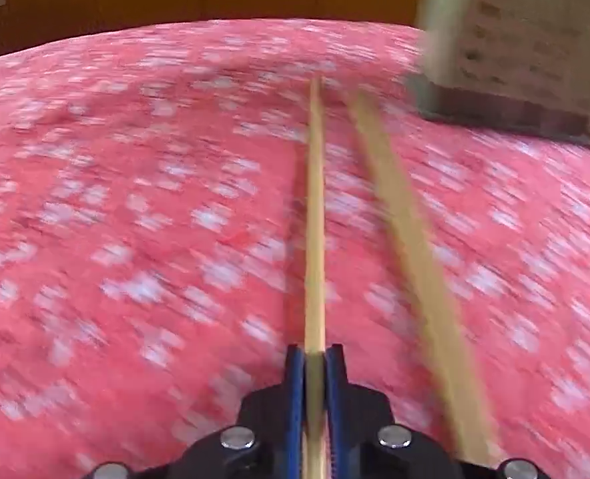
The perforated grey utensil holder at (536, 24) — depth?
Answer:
about 15.9 cm
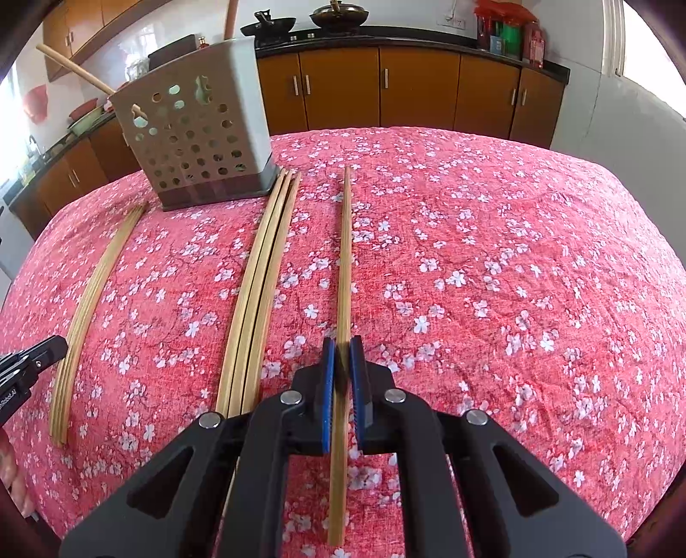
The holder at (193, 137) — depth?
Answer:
about 16.5 cm
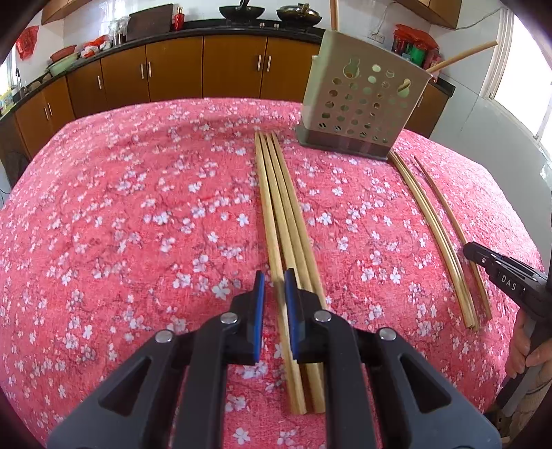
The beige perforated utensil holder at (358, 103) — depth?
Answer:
about 18.5 cm
